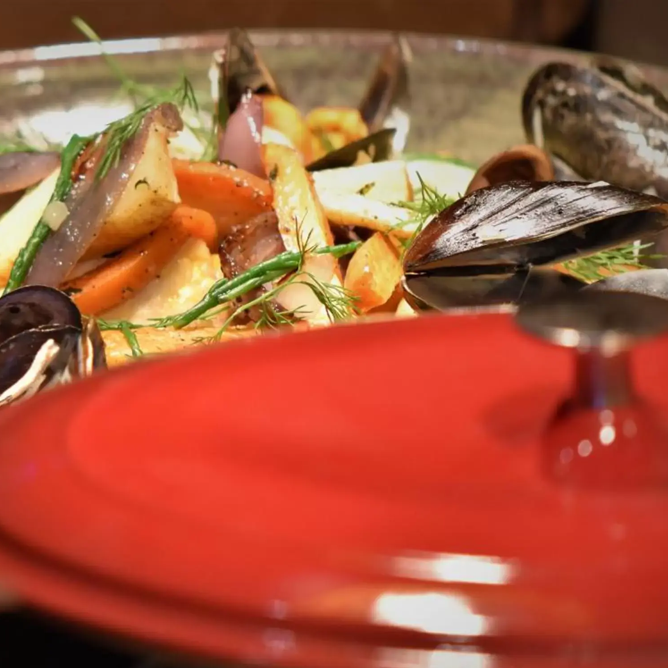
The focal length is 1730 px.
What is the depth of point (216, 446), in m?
0.248
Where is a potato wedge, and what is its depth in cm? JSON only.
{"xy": [300, 231], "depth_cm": 40.9}
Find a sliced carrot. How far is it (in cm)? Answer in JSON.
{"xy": [140, 262], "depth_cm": 40.3}
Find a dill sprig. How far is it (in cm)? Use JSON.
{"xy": [262, 279], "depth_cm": 39.5}
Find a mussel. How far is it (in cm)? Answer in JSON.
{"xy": [524, 240], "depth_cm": 36.3}
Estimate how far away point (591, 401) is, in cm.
24.2
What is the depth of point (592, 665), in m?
0.224
